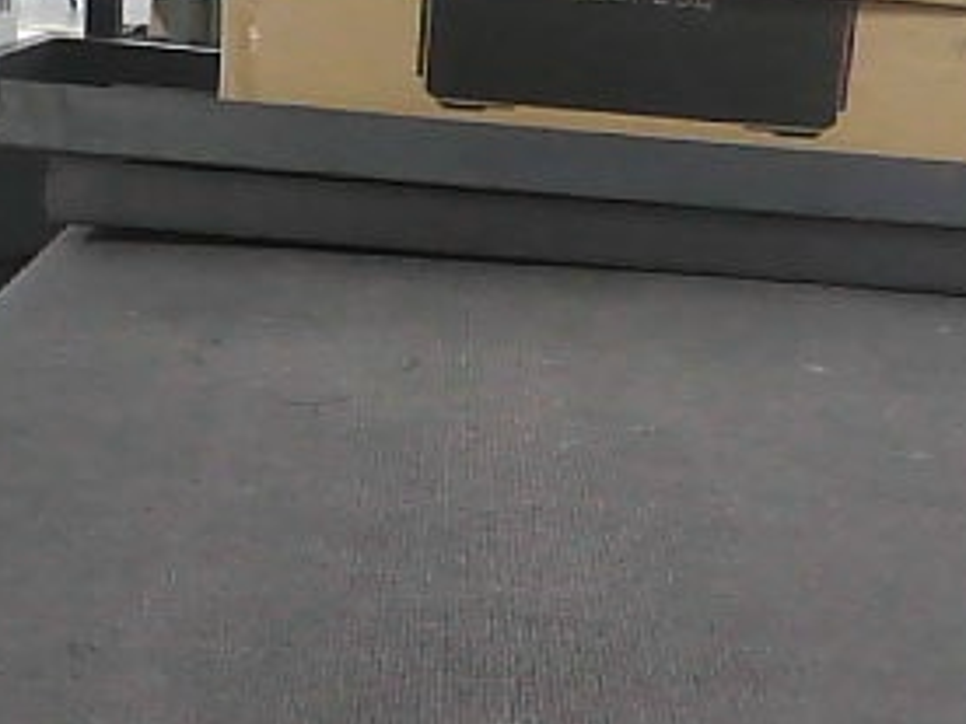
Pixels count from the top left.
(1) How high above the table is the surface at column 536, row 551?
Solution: 0.0 centimeters.
